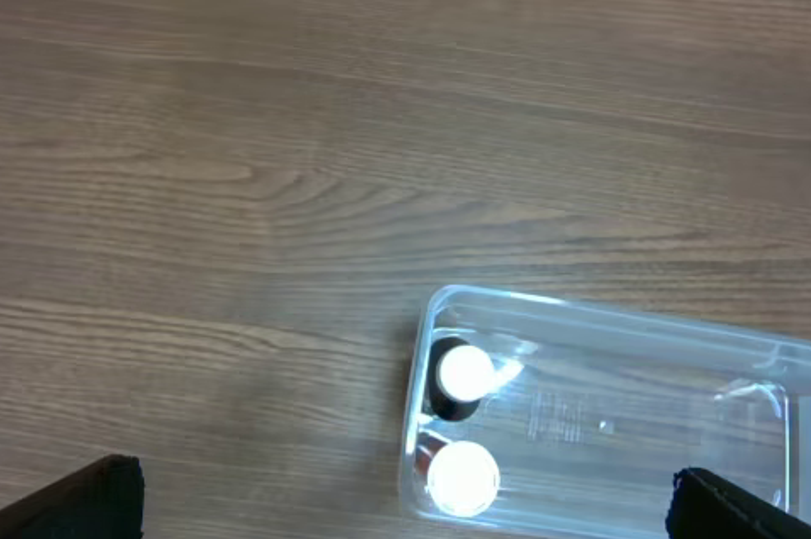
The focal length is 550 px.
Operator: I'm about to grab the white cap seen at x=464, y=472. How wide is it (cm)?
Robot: About 3.4 centimeters
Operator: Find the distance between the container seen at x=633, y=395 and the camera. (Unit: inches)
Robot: About 16.5 inches
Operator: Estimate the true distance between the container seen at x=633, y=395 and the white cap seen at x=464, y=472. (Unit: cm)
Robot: About 21.9 centimeters
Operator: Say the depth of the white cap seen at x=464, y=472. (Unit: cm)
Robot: About 25.8 centimeters
